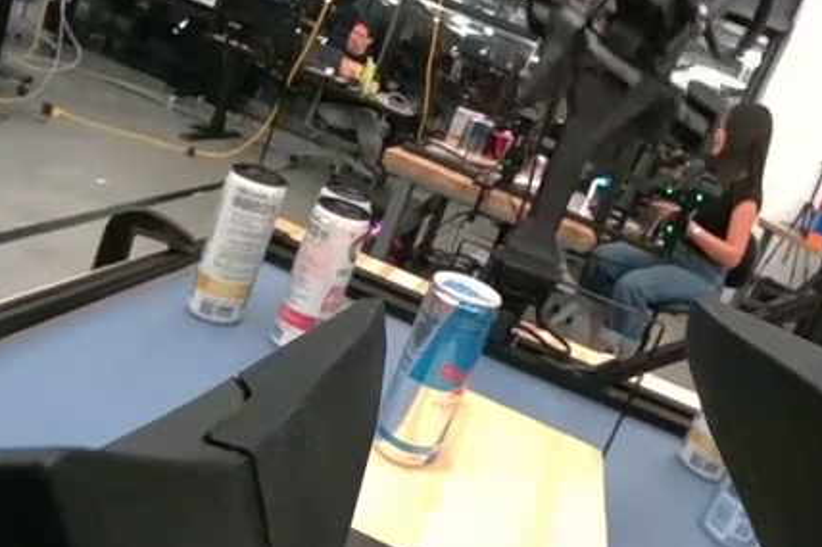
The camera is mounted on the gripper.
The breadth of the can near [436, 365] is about 49 millimetres.
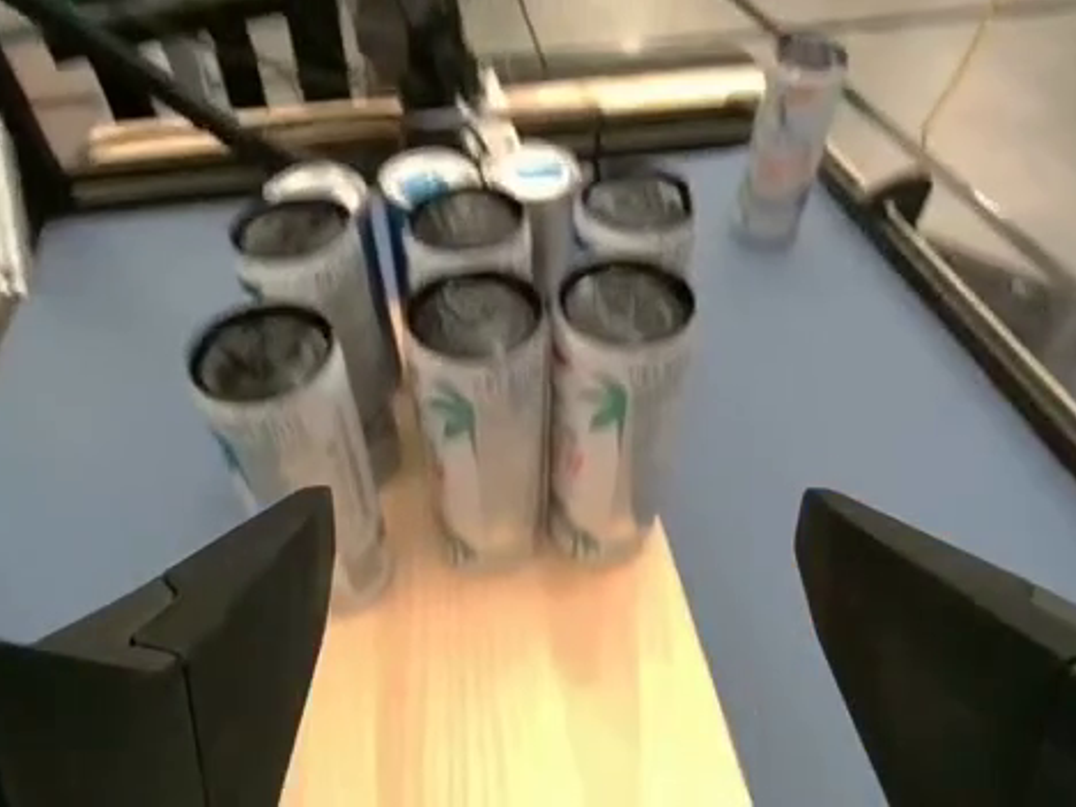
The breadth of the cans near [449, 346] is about 51 millimetres.
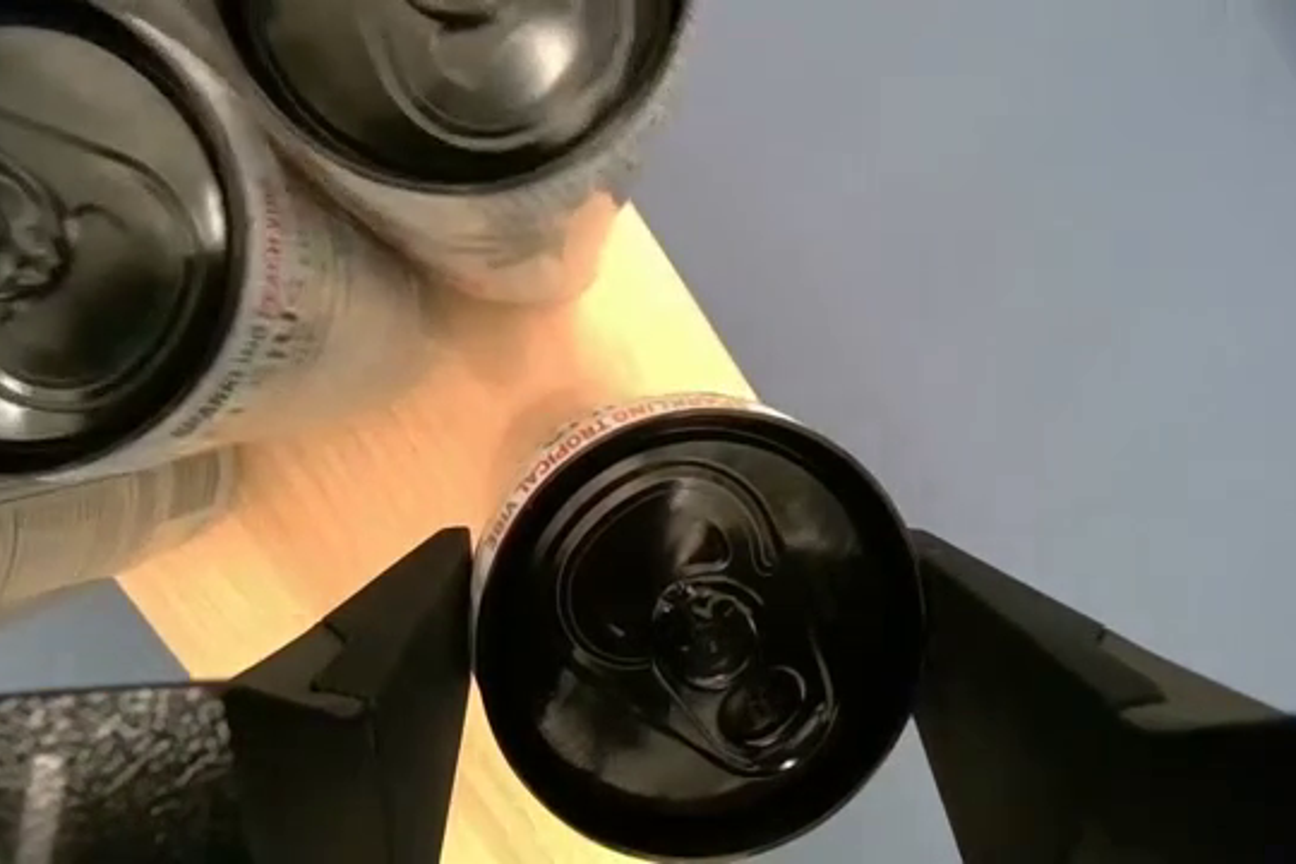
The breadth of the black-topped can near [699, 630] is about 57 millimetres.
